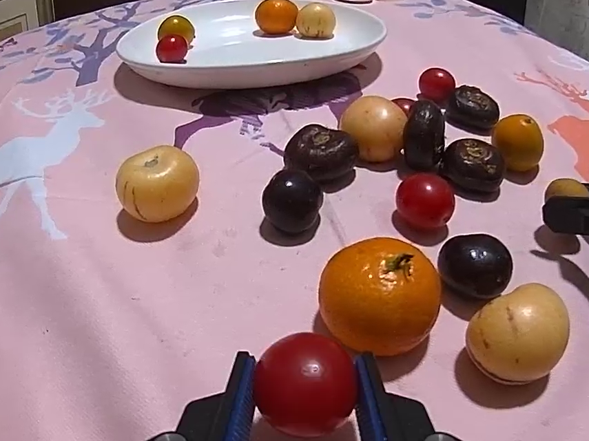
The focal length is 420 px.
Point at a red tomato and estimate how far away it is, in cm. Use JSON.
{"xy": [306, 384], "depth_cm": 10.7}
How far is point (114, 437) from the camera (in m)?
0.127
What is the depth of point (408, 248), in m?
0.151
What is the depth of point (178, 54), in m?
0.340
